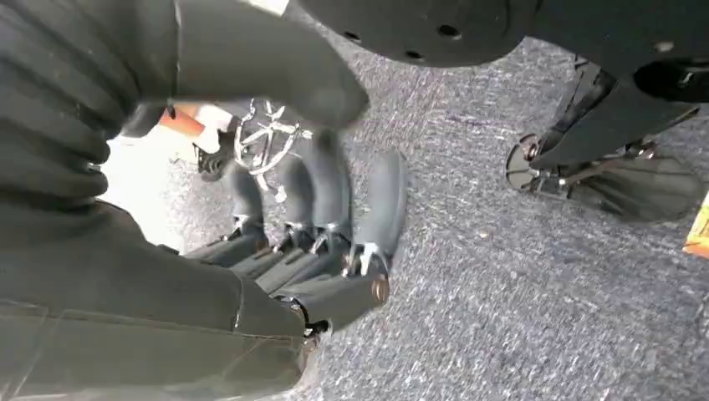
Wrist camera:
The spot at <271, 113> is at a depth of 116.8cm.
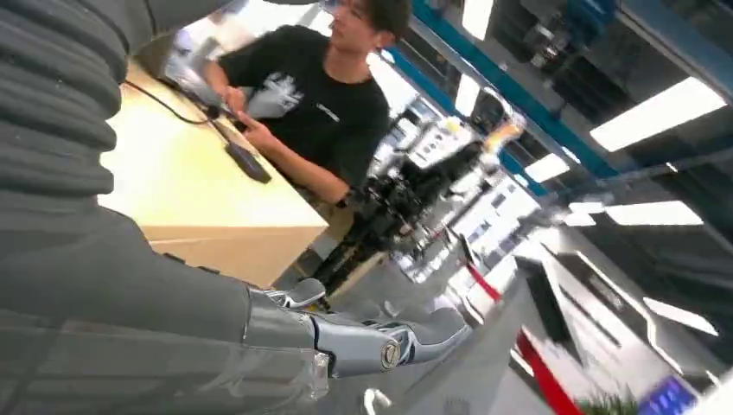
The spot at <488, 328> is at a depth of 121.8cm.
